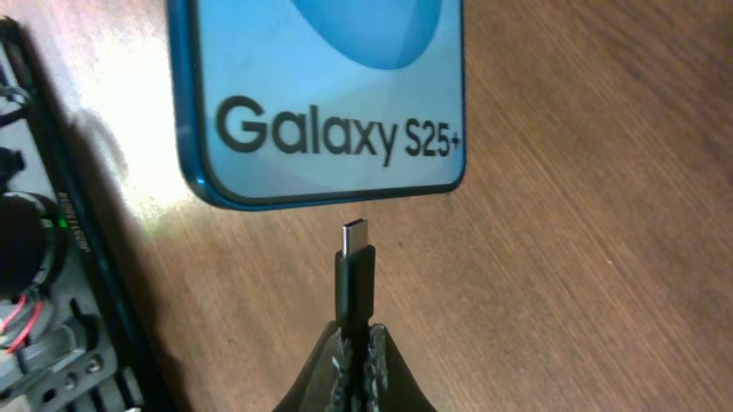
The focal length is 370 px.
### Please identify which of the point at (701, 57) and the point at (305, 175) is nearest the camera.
point at (305, 175)

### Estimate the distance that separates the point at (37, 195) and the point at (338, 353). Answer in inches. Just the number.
10.3

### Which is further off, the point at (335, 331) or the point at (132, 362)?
point at (132, 362)

